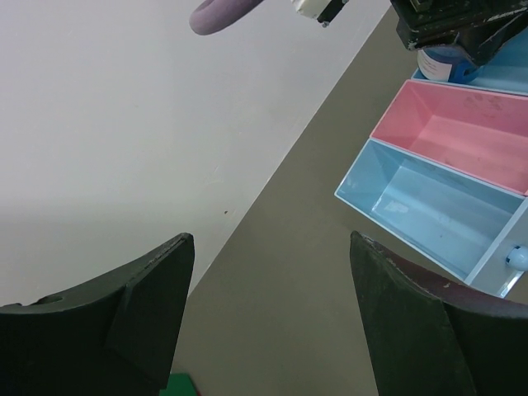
Operator: Sideways, where's the light-blue bin at [429, 207] compared to the fingertips? (in centimeters)
Robot: 17.2 cm to the right, roughly.
Operator: Is the pink bin at [462, 133] rightward of where the gripper currently is?
Robot: Yes.
Operator: How much reach is still needed along the approach axis to get level with the pink bin at [462, 133]? (in centimeters)
Robot: 20.3 cm in the pointing direction.
